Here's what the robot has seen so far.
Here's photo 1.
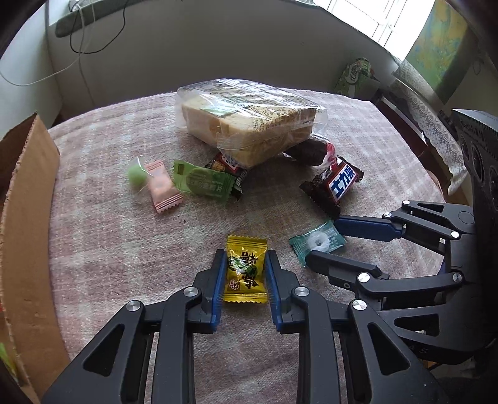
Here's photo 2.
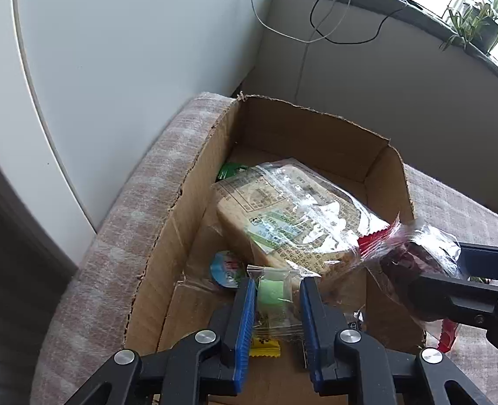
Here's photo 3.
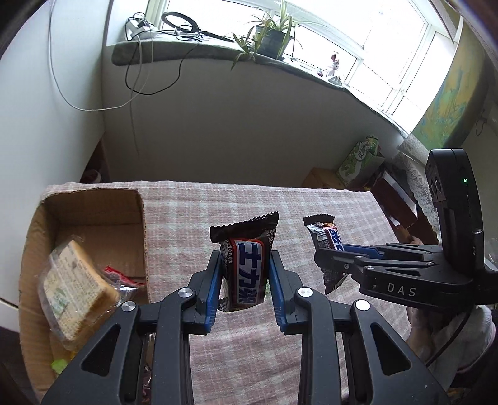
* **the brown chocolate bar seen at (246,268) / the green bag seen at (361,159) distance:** 0.960 m
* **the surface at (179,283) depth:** 0.212 m
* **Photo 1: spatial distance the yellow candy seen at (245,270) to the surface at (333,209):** 0.090 m
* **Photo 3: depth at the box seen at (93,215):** 0.201 m
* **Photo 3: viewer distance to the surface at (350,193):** 0.454 m
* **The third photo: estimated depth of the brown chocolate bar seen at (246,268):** 0.103 m
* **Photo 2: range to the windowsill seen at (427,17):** 0.408 m
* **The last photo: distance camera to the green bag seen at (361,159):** 0.815 m
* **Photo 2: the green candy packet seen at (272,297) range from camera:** 0.112 m
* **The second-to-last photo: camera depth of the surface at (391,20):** 0.453 m
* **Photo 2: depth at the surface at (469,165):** 0.643 m
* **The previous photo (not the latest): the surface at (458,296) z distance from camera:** 0.081 m
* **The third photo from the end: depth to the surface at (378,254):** 0.147 m
